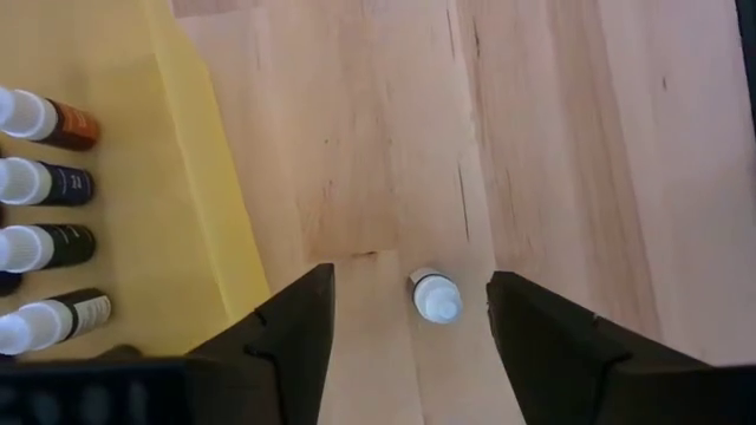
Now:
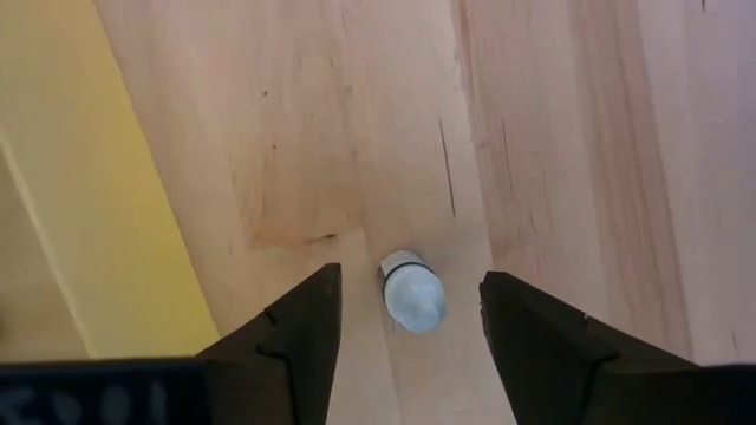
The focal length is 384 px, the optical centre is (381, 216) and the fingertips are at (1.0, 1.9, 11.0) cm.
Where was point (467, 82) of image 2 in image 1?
[480, 136]
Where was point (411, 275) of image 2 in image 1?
[436, 282]
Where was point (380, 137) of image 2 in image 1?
[412, 176]
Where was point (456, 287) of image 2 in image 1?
[469, 297]
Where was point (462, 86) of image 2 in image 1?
[476, 139]
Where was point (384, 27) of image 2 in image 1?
[418, 95]
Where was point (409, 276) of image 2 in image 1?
[434, 283]
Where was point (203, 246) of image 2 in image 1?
[273, 258]
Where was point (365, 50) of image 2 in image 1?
[403, 111]
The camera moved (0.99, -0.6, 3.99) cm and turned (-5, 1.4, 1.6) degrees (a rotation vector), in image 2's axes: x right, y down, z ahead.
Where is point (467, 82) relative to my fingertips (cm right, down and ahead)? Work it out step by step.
Match in image 1: (480, 136)
Lens distortion: small
Without the rotation = (480, 136) rotated by (5, -1.4, -1.6) degrees = (469, 98)
Parallax in y = 98 − 82 = 16 px
Pixels from centre = 98 − 216 = -118 px
Depth = (focal length × move down − pixels from centre × move ahead) ÷ parallax = (384 × (-0.6) − (-118) × 3.99) ÷ 16 = (-230.4 − (-470.82)) ÷ 16 = 240.42 ÷ 16 = 15.0 cm
Right of the camera = (x − centre x) × depth ÷ focal length = (467 − 381) × 15.0 ÷ 384 = 3.4 cm
Down from the camera = (y − centre y) × depth ÷ focal length = (82 − 216) × 15.0 ÷ 384 = -5.2 cm
From the fingertips = (right, down, depth) − fingertips = (3.4, -5.2, 15.0) − (1.0, 1.9, 11.0) = (2.4, -7.1, 4.0) cm
Between the fingers? no
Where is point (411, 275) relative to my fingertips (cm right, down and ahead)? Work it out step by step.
Match in image 1: (436, 282)
Lens distortion: small
Without the rotation = (436, 282) rotated by (5, -1.4, -1.6) degrees = (427, 246)
Parallax in y = 246 − 275 = -29 px
Pixels from centre = 246 − 216 = 30 px
Depth = (focal length × move down − pixels from centre × move ahead) ÷ parallax = (384 × (-0.6) − 30 × 3.99) ÷ (-29) = (-230.4 − 119.7) ÷ (-29) = -350.1 ÷ (-29) = 12.1 cm
Right of the camera = (x − centre x) × depth ÷ focal length = (411 − 381) × 12.1 ÷ 384 = 0.9 cm
Down from the camera = (y − centre y) × depth ÷ focal length = (275 − 216) × 12.1 ÷ 384 = 1.9 cm
From the fingertips = (right, down, depth) − fingertips = (0.9, 1.9, 12.1) − (1.0, 1.9, 11.0) = (-0.1, 0.0, 1.1) cm
Between the fingers? maybe
